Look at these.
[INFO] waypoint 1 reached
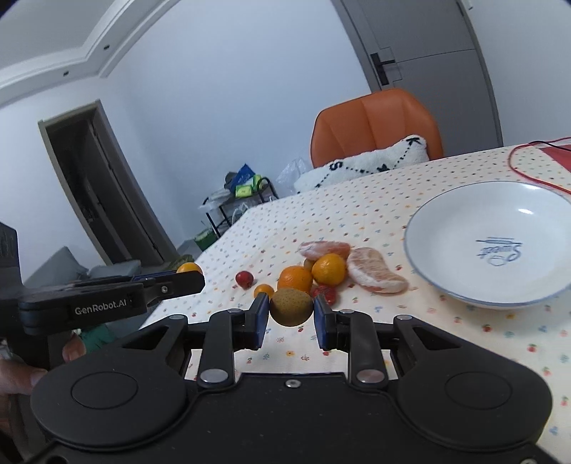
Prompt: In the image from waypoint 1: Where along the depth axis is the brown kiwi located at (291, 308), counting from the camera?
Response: The depth is 13.0 cm.

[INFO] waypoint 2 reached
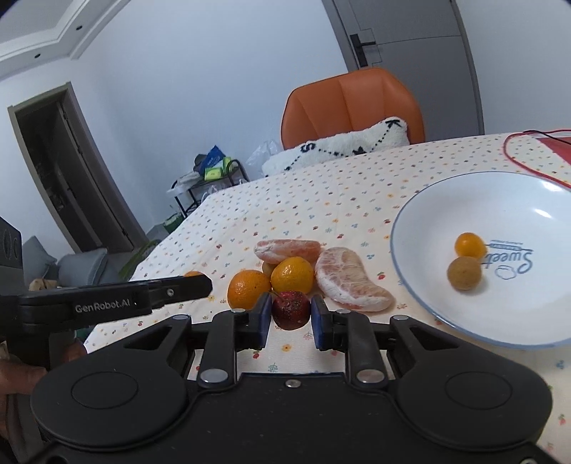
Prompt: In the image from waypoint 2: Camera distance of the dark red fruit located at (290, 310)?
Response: 12.5 cm from the camera.

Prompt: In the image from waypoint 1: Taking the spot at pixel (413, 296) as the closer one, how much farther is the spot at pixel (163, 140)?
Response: Depth difference is 205.0 cm.

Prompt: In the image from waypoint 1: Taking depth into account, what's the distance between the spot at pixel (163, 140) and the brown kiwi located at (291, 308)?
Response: It's about 268.4 cm.

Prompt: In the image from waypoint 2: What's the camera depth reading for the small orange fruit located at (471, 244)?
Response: Estimated at 17.6 cm.

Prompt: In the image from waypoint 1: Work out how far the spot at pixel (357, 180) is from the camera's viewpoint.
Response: Maybe 56.5 cm.

